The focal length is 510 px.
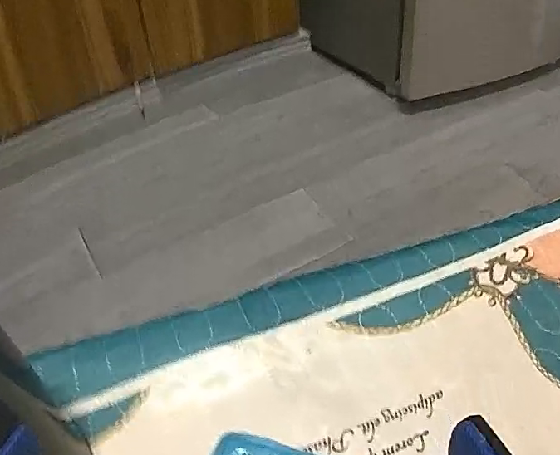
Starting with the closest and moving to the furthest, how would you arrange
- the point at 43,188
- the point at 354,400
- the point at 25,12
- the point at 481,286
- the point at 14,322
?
1. the point at 354,400
2. the point at 481,286
3. the point at 14,322
4. the point at 25,12
5. the point at 43,188

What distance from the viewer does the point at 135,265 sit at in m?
0.625

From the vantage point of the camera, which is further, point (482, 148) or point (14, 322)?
point (482, 148)

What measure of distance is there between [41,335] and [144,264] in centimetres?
15.6

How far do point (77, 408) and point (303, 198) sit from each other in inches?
19.87

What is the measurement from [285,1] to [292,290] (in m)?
0.737

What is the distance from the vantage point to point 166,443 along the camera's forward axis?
8.75 inches

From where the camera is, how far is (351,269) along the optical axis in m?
0.293

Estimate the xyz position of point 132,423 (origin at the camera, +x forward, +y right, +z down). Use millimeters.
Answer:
(229, -72, 95)

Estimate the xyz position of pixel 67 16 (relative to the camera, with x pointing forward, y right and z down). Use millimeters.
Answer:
(669, -306, -323)

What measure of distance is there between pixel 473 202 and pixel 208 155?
1.313 ft

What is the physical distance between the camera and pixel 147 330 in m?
0.262

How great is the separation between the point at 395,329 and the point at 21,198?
26.80 inches

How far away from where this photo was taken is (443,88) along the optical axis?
839mm

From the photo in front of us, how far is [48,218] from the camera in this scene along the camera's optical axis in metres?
0.701

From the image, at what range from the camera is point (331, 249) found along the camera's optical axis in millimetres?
630

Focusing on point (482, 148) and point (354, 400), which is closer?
point (354, 400)

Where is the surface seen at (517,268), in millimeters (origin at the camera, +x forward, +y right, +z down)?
(289, 146, 22)

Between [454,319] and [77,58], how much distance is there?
0.686 meters

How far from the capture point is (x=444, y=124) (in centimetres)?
83.3

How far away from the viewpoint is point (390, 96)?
896 millimetres

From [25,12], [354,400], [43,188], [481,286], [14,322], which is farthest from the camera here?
[43,188]
